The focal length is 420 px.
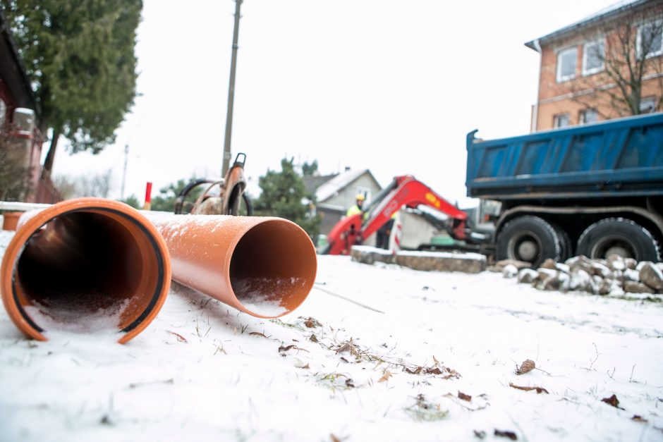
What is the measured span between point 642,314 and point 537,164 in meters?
4.39

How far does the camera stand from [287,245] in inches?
105

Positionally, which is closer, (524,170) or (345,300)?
(345,300)

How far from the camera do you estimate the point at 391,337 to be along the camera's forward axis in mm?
2998

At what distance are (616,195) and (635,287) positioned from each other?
6.78 feet

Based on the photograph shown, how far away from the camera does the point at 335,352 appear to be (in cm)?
236

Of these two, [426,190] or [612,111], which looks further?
[612,111]

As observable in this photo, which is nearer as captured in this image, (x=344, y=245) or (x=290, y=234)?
(x=290, y=234)

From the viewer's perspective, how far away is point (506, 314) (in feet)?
13.9

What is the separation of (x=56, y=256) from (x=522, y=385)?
116 inches

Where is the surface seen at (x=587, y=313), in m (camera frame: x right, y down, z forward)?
(2.71, 0.98, 4.43)

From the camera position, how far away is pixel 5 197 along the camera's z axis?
24.2ft

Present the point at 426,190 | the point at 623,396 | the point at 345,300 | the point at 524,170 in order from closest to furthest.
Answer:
the point at 623,396
the point at 345,300
the point at 524,170
the point at 426,190

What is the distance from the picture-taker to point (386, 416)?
156cm

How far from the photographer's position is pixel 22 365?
53.9 inches

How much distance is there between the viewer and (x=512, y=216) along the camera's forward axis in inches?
346

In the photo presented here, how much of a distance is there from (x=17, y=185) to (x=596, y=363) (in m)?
9.16

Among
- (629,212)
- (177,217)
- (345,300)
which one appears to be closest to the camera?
(177,217)

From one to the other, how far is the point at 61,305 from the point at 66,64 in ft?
44.3

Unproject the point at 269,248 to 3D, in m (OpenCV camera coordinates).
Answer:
(-0.42, 0.19, 2.83)

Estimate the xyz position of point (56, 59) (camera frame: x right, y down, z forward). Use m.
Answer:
(-7.99, -4.70, 12.16)

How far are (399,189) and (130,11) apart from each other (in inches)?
486

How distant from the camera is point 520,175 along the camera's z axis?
8500 mm
